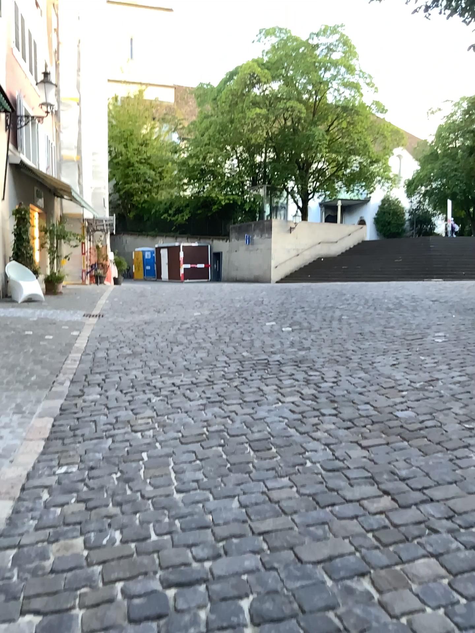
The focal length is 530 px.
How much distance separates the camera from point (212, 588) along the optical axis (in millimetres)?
2012

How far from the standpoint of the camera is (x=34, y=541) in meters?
2.34

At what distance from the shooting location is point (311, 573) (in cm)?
209

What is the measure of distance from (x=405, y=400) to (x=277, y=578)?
249cm

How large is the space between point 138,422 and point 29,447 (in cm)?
77

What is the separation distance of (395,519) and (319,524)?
0.37 metres

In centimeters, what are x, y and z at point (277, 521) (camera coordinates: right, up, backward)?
(19, -99, -247)

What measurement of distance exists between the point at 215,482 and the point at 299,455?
0.60 metres

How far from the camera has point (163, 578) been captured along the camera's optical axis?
208cm

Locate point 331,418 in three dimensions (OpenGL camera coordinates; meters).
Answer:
(0.70, -0.80, -3.90)

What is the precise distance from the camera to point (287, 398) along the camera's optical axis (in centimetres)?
443

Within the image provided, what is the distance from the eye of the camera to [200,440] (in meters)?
3.54

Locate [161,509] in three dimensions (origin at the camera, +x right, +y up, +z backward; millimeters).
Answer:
(-377, -996, -2633)

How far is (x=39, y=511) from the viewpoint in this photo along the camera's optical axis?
2.61 meters

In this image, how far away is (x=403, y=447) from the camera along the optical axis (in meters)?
3.30

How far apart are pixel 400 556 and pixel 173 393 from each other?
110 inches

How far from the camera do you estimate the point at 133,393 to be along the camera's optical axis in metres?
4.70
